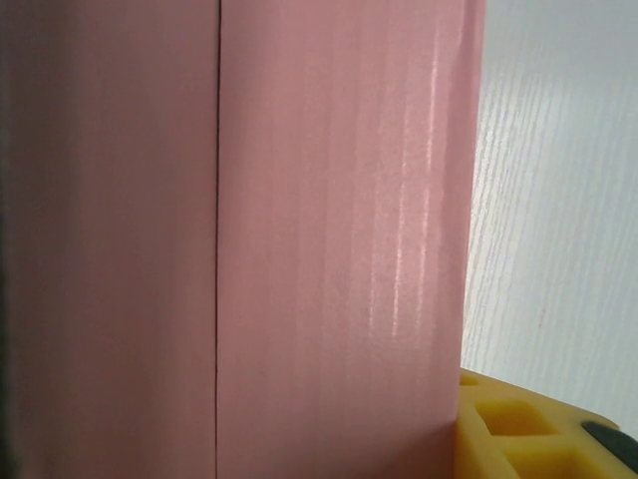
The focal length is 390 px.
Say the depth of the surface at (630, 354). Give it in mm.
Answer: ~173mm
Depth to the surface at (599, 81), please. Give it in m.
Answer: ~0.16m
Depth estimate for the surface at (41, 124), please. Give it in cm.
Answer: ~5cm
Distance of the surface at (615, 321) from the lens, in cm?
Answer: ~17cm
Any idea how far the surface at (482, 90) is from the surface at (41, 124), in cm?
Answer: ~16cm
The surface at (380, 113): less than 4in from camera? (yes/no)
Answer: yes
